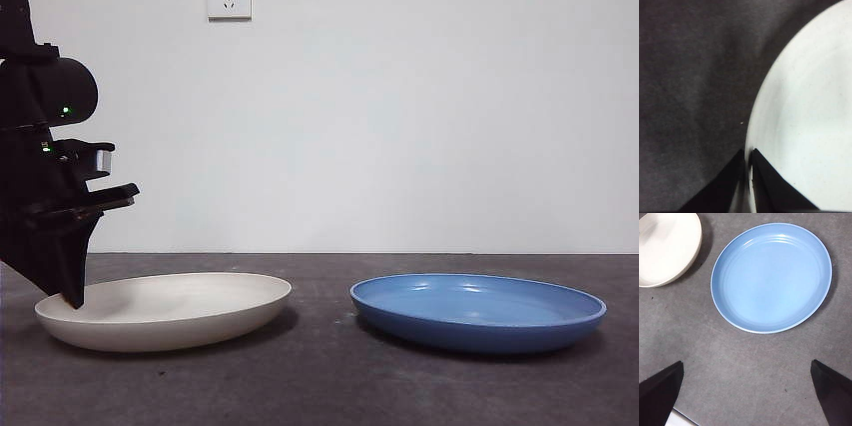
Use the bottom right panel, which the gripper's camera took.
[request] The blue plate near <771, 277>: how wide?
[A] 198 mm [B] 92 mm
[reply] A
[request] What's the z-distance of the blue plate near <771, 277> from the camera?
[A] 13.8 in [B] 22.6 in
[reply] A
